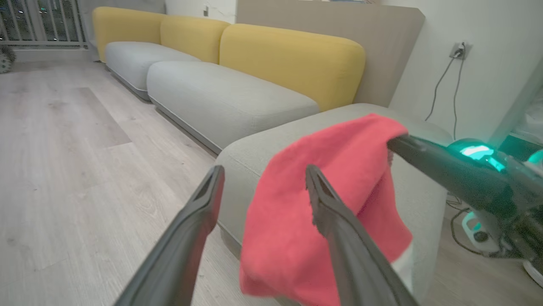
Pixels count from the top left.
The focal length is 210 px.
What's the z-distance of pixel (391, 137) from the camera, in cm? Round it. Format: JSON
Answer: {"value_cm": 14}
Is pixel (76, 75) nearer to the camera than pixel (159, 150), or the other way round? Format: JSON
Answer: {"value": "pixel (159, 150)"}
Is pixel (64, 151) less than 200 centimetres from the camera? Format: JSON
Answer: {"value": true}
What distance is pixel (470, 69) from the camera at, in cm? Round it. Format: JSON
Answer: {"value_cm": 112}
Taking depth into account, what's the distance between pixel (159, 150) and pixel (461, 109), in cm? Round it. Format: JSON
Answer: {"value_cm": 174}
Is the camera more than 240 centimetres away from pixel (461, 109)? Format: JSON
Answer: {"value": false}
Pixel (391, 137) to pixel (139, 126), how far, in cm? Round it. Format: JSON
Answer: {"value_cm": 148}
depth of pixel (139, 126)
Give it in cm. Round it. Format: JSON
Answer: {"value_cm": 130}
